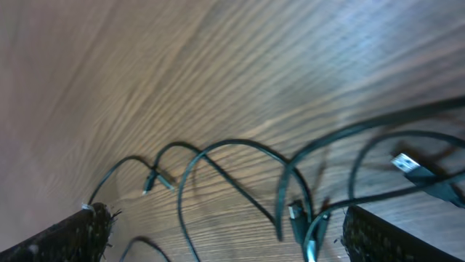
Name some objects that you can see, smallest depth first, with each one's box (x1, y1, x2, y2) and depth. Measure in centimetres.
1. black USB connector: [392, 153, 465, 208]; 16.2 cm
2. black cable: [275, 96, 465, 224]; 16.5 cm
3. black cable: [120, 237, 171, 262]; 39.0 cm

